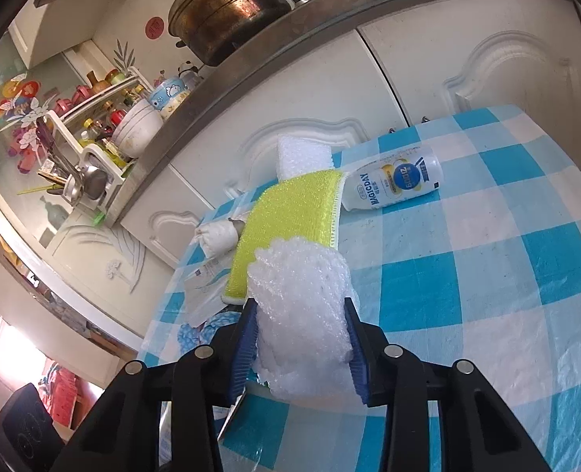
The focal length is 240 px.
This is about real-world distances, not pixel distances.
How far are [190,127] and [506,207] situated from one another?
42.2cm

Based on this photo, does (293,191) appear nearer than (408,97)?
Yes

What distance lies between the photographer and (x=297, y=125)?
33.4 cm

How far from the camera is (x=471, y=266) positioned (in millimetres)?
129

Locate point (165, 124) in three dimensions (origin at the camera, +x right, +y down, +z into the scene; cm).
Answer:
(-21.1, -18.7, 34.1)

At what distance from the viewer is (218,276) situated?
0.731 ft

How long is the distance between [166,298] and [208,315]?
247 mm

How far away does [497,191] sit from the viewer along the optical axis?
5.72 inches

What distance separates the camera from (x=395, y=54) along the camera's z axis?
219 millimetres

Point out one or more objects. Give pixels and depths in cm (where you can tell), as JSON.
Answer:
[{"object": "white foam net sleeve", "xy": [301, 307]}, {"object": "yellow sponge", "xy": [289, 223], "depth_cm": 18.4}, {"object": "white foam block", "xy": [303, 155]}, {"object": "dish rack", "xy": [107, 161], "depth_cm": 45.9}]

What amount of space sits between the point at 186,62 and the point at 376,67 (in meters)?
0.826

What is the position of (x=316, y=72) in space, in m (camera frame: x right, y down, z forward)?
(0.031, -0.213, 0.266)

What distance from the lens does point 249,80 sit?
0.932 feet

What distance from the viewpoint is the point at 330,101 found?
29.4 cm

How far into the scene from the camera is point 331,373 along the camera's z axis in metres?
0.096

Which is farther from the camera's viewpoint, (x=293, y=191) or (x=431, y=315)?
(x=293, y=191)

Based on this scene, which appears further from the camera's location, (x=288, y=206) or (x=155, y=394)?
(x=288, y=206)

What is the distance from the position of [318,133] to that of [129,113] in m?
0.407
